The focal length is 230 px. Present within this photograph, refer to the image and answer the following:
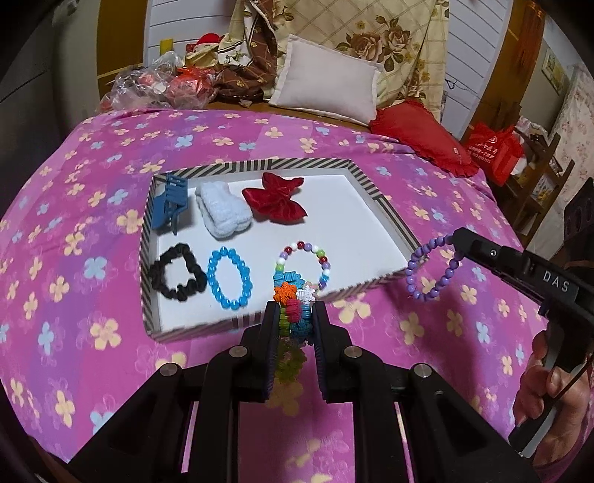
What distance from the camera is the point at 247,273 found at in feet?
0.78

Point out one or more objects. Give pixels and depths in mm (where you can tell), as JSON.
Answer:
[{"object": "white fluffy scrunchie", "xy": [222, 211], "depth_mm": 240}, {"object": "striped-rim white tray", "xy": [386, 207], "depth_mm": 325}, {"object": "folded floral quilt", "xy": [371, 33]}, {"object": "black scrunchie", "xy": [178, 273], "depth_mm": 225}, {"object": "multicolour bead bracelet", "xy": [307, 260]}, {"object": "red cushion", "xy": [419, 134], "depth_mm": 605}]

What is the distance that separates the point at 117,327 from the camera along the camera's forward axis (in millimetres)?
173

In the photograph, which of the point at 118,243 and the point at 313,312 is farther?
the point at 118,243

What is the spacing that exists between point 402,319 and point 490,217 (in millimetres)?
526

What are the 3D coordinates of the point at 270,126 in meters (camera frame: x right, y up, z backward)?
(-0.064, 0.290, -0.483)

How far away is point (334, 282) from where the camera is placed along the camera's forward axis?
0.26 metres

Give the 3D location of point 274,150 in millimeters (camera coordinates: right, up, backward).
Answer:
(-44, 193, -416)

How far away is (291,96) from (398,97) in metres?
0.49

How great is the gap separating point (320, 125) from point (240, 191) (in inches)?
14.17

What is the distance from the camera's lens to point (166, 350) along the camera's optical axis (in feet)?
0.58

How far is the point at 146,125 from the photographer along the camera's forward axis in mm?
441

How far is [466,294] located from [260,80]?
836 millimetres

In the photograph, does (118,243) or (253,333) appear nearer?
(253,333)

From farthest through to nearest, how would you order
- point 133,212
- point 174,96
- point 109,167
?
point 174,96
point 109,167
point 133,212

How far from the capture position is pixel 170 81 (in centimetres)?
55.5

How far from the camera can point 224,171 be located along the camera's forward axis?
1.018 feet

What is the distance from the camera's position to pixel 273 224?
29.4 centimetres
